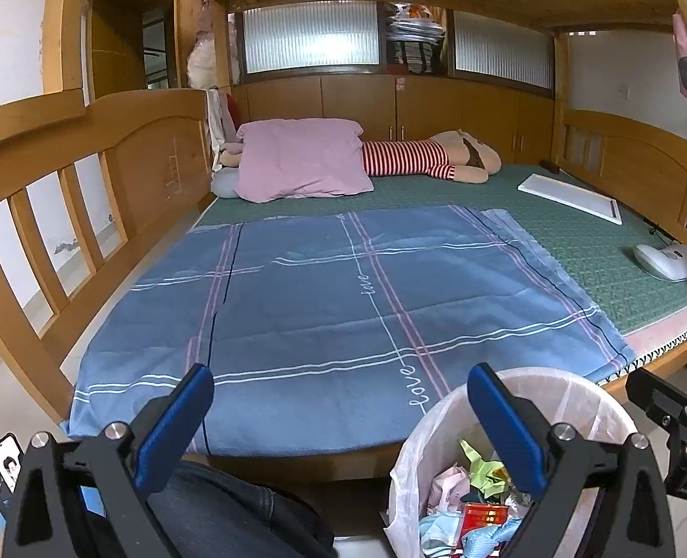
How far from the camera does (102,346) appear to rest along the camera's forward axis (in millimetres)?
449

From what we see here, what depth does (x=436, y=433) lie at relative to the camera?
0.28 m

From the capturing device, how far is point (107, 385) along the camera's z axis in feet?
1.22

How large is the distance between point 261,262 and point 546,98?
76.32 inches

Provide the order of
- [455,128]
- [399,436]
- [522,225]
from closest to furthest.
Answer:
[399,436], [522,225], [455,128]

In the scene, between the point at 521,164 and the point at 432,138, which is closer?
the point at 432,138

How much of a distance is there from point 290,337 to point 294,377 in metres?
0.08

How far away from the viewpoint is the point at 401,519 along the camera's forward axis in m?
0.20

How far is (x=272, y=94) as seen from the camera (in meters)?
1.37

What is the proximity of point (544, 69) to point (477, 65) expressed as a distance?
0.52m

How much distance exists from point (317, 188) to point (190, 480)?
0.97 m

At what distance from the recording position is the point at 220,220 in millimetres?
936

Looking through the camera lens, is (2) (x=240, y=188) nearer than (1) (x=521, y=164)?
Yes

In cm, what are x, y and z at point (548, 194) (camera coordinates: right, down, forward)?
(88.9, -36.9, 110.6)

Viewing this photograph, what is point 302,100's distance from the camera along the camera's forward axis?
139.9cm

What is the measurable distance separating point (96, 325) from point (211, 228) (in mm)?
472

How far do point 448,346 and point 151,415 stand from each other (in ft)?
1.45

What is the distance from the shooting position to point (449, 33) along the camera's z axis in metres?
1.25

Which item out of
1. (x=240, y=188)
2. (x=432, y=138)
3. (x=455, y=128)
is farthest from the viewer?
(x=455, y=128)

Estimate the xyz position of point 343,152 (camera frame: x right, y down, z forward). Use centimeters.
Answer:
(0.1, -48.6, 113.0)

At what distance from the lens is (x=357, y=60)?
1363 millimetres

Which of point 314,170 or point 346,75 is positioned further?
point 346,75

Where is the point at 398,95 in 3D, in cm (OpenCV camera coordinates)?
(29.1, -96.0, 141.0)
